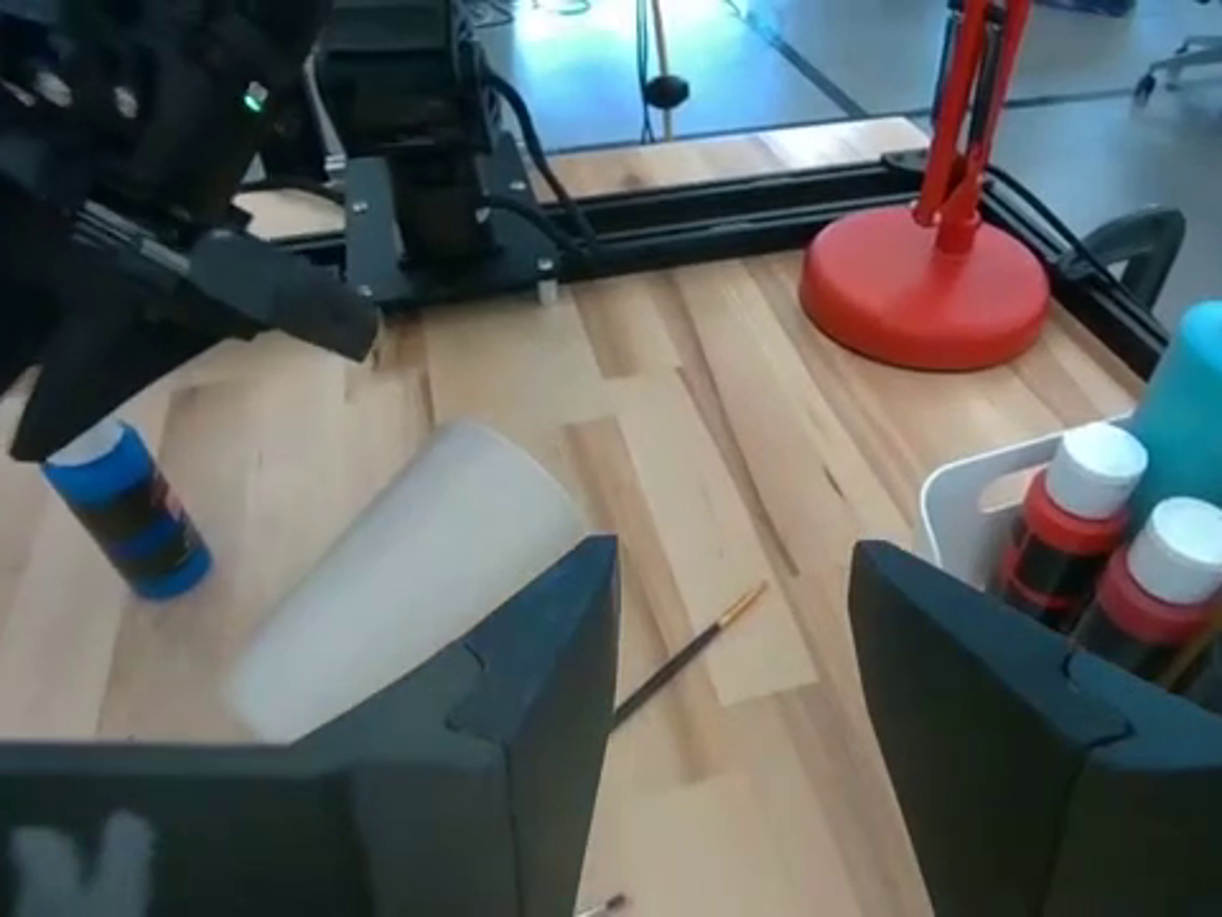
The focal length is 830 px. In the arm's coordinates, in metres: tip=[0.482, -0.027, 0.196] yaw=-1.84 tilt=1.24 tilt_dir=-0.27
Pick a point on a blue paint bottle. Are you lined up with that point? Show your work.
Blue paint bottle: pixel (131, 513)
Where the gripper would land if it went straight down: below the image
Gap right in the image ≈ -0.221 m
Gap up in the image ≈ 0.160 m
Image right, in the arm's axes = (cos(yaw), sin(yaw)) = (cos(-1.84), sin(-1.84)) = (-0.266, -0.964)
Image up, in the arm's axes = (-sin(yaw), cos(yaw)) = (0.964, -0.266)
Move = gap right * image right + gap up * image up = -0.221 * (-0.266, -0.964) + 0.160 * (0.964, -0.266) = (0.213, 0.170) m
Goal = tip + move = (0.482, -0.027) + (0.213, 0.170) = (0.695, 0.143) m
Distance to move = sqrt(0.213^2 + 0.170^2) = 0.273 m
Lined up (within 0.02 m)? 0.273 >= 0.02, so no
